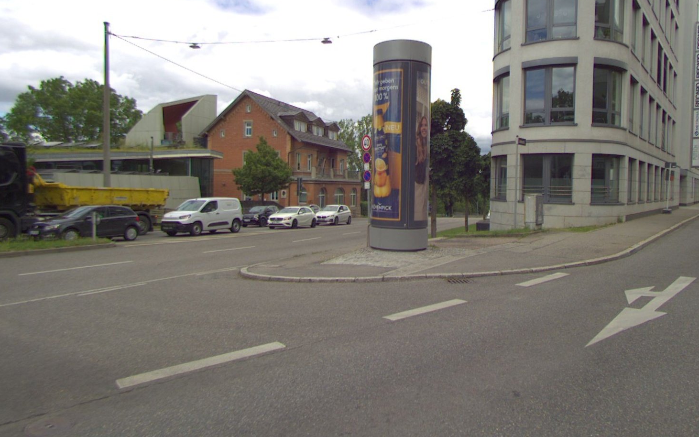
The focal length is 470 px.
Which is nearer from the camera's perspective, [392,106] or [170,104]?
[392,106]

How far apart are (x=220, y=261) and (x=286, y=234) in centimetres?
1018

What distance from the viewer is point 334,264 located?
10.7 meters

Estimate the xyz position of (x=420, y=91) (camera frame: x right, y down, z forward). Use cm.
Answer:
(166, -288, 1093)

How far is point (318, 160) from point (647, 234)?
139ft

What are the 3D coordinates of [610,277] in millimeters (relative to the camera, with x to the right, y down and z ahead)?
(4512, 977, 8035)

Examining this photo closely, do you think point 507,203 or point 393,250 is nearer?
point 393,250

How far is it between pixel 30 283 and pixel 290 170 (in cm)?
3367

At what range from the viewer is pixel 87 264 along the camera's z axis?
13.1 meters

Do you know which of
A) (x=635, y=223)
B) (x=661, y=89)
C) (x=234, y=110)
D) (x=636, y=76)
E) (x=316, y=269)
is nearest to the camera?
(x=316, y=269)

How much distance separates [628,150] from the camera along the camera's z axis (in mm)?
19485

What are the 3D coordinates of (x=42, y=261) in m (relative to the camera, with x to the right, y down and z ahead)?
(-8.33, 1.10, 13.47)

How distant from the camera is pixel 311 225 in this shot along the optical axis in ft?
108

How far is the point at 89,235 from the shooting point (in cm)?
1867

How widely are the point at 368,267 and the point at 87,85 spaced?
6547cm

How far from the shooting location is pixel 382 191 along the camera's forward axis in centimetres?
1121

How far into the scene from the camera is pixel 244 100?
5168 cm

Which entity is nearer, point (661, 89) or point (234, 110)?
point (661, 89)

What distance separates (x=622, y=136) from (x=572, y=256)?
12.1 meters

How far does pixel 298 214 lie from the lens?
30650 mm

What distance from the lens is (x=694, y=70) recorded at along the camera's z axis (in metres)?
41.8

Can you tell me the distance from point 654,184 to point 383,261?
74.8 feet

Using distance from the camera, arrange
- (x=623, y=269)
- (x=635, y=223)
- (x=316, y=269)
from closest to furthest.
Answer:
(x=623, y=269), (x=316, y=269), (x=635, y=223)
